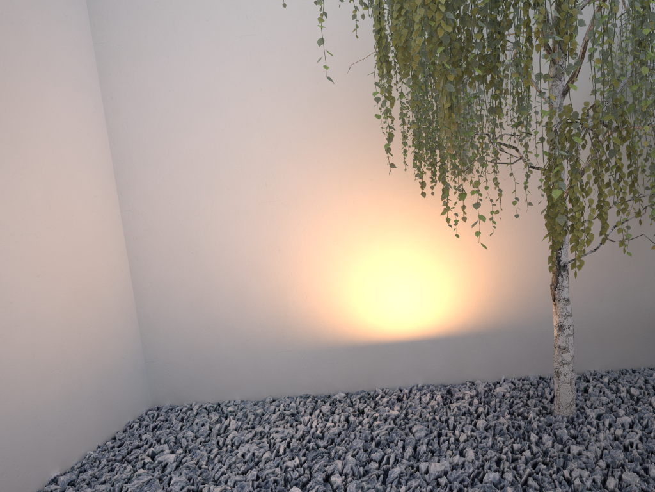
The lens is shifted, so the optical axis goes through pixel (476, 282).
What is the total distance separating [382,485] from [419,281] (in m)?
1.28

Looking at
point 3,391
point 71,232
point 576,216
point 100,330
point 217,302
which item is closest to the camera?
point 576,216

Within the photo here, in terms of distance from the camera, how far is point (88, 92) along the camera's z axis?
2.78m

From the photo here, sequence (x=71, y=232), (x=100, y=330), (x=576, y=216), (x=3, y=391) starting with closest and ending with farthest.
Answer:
(x=576, y=216), (x=3, y=391), (x=71, y=232), (x=100, y=330)

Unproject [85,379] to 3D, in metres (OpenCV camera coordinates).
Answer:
(-1.93, 0.48, 2.65)

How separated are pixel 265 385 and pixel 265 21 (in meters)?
2.03

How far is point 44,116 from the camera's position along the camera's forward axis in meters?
2.47

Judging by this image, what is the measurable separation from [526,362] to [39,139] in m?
2.69

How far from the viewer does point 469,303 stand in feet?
10.4

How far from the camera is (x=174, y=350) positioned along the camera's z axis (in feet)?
10.3

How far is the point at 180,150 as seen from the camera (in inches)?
116

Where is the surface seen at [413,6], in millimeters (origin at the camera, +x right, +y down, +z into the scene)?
(-187, -729, 1420)

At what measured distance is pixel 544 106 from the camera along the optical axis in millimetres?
3009

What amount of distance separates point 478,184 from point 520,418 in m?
1.36

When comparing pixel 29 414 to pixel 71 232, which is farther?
pixel 71 232

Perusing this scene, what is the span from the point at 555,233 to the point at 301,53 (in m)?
1.95

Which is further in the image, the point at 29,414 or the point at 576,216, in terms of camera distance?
the point at 29,414

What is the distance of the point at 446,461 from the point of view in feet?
7.55

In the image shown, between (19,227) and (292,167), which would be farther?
(292,167)

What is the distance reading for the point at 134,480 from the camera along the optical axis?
233 cm

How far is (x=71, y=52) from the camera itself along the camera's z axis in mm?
2675

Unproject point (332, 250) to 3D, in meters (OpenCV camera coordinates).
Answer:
(-0.84, -0.18, 3.09)

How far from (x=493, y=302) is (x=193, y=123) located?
1.95 m
